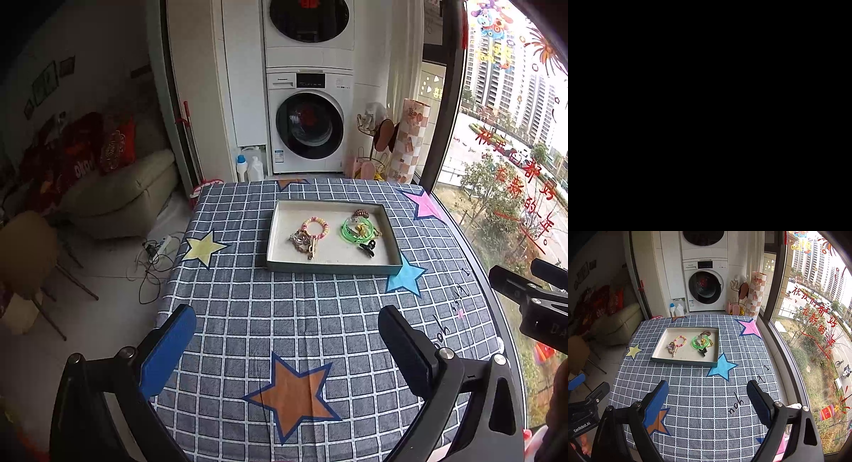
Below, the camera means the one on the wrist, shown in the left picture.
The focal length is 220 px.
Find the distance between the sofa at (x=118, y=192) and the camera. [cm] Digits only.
93.7
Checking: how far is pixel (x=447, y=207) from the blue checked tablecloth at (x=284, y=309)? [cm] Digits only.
136.6
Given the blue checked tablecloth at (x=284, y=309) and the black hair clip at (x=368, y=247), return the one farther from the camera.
black hair clip
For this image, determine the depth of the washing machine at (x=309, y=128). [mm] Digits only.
1354
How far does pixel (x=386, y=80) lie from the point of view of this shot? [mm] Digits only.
1154
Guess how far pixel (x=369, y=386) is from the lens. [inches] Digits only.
11.4
